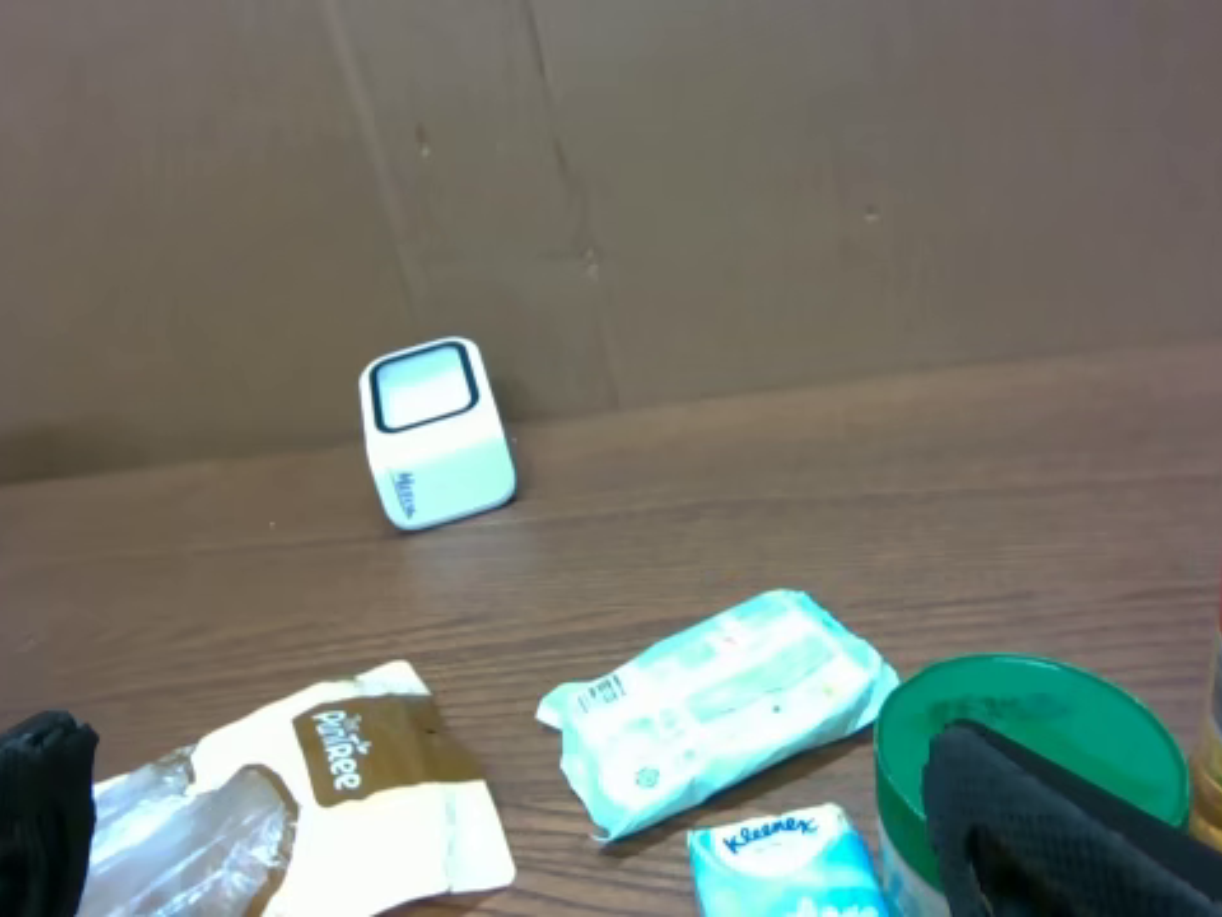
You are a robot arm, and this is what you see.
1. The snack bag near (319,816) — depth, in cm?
Estimated at 30.0 cm.
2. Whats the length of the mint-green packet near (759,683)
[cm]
My estimate is 12.6 cm.
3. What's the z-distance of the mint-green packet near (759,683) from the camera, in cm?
I'd estimate 31.8 cm.
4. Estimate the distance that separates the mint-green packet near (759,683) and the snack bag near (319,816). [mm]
About 172 mm.
